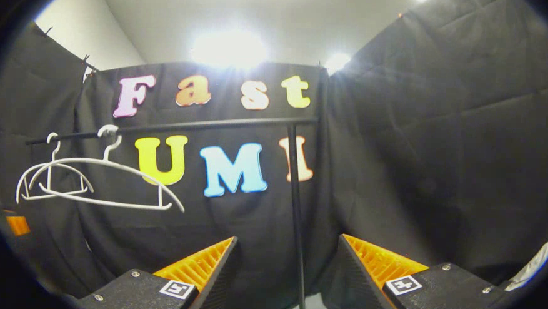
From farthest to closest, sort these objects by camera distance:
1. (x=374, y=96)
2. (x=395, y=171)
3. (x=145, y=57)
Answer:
(x=145, y=57) → (x=374, y=96) → (x=395, y=171)

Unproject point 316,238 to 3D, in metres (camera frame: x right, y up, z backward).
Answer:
(0.252, -0.582, -1.112)

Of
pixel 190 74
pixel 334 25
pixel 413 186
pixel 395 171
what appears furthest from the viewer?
pixel 334 25

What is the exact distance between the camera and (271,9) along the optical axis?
1.976 metres

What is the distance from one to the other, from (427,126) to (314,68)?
3.725 ft

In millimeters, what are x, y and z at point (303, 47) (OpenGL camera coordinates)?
(480, 2078, -2977)

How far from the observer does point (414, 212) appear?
1.985 ft

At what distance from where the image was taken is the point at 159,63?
43.95 inches

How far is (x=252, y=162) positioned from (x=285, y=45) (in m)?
2.794

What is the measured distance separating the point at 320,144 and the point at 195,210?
86.2cm

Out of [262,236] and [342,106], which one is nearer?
[262,236]

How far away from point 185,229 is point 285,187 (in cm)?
61.5

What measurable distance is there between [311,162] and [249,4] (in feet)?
7.759

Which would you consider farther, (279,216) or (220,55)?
(220,55)

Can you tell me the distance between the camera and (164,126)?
0.352 meters

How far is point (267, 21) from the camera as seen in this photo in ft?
7.403

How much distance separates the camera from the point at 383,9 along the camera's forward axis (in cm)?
174.6

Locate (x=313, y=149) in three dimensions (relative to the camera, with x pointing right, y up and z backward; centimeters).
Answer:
(24.5, 3.7, -122.9)

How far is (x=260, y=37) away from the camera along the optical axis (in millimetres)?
2675

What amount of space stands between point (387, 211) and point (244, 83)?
120.1cm

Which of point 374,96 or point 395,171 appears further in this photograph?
point 374,96

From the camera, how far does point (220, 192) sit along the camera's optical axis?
103.2cm

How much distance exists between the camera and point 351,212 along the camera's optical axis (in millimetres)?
955
